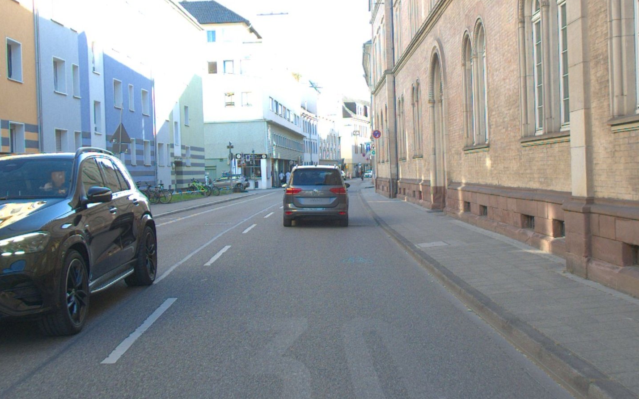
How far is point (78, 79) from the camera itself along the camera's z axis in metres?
31.7

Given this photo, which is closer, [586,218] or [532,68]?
[586,218]

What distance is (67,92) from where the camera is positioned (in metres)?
30.4

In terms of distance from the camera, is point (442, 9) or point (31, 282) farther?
point (442, 9)

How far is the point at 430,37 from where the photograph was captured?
2358cm

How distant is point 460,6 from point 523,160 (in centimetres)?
669

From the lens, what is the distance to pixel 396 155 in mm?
35398

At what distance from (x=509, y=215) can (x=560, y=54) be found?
11.9 feet

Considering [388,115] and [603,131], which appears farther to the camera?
[388,115]

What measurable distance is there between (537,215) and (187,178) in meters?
40.5

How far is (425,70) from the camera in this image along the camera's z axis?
25.0 m

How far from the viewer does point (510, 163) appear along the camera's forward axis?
14.0m

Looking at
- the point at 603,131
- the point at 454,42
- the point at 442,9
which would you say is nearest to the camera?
the point at 603,131

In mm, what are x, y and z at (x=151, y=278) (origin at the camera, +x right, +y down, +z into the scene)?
(-2273, 1018, 9900)

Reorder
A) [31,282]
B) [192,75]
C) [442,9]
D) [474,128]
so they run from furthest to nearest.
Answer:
1. [192,75]
2. [442,9]
3. [474,128]
4. [31,282]

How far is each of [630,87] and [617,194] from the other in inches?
46.0

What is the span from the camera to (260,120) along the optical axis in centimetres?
6975

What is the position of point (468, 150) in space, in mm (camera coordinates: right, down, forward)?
(3726, -1157, 17887)

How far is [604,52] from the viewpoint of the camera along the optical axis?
27.3ft

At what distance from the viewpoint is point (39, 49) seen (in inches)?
1087

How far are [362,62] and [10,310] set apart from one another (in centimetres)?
7508

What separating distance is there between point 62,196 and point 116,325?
1.39 m

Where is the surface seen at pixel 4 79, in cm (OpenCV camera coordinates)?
(-1069, -388, 2470)
